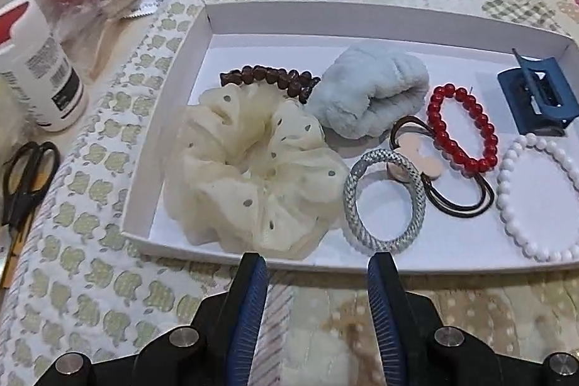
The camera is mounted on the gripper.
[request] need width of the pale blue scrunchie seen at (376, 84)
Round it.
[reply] about 6 centimetres
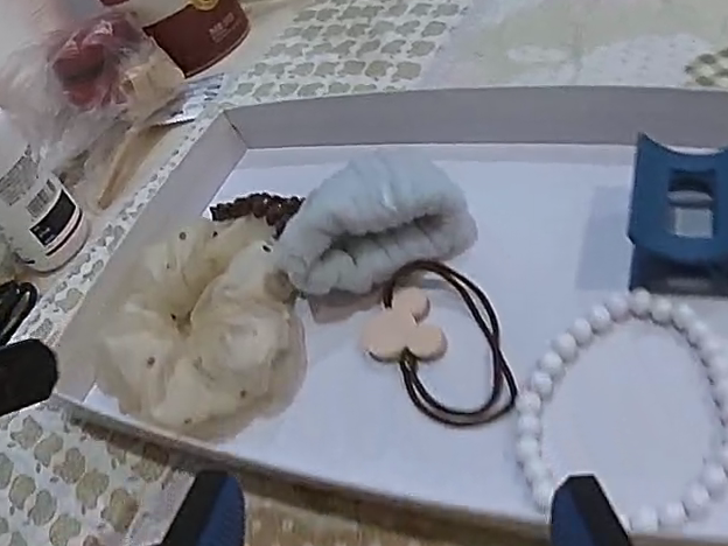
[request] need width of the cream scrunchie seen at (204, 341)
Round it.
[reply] about 9 centimetres
